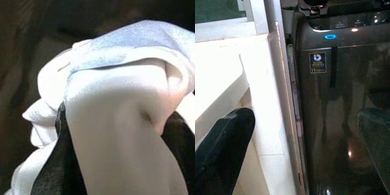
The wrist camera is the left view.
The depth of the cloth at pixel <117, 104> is 2.4 inches.
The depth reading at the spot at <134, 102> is 2.4 inches.
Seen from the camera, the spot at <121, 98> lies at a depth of 2.4 inches.
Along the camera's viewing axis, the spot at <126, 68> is 2.5 inches out.
